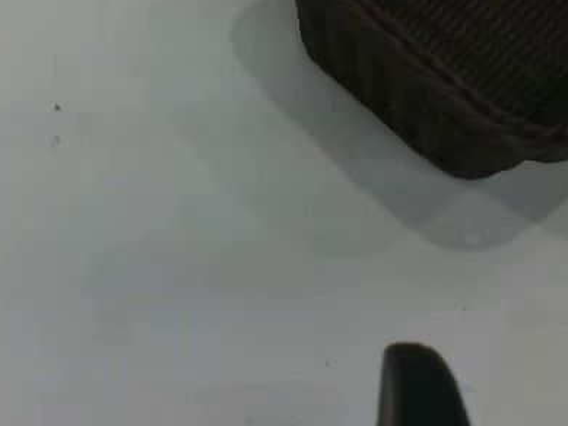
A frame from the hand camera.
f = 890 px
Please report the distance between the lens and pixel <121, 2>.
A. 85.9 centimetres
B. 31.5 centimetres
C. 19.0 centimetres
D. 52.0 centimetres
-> D.
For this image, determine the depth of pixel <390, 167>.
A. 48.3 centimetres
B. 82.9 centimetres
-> A.
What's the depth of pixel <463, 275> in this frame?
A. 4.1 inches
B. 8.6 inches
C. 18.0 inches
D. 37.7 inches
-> C.
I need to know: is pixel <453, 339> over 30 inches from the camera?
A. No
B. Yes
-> A.
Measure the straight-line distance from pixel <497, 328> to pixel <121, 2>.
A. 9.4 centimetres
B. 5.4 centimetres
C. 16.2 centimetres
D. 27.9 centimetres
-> D.
